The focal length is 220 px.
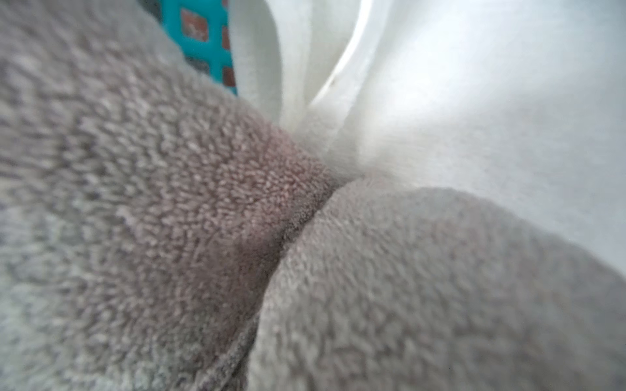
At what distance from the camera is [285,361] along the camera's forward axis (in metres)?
0.046

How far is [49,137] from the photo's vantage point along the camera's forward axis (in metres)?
0.052

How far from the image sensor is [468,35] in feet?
0.216

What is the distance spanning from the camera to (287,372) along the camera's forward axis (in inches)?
1.74

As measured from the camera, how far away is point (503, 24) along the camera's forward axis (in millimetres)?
64

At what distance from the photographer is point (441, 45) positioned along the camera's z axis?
0.221 ft

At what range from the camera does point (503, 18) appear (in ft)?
0.208

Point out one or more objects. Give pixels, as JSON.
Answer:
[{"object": "cloth", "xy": [170, 220]}, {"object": "white towel", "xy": [475, 118]}]
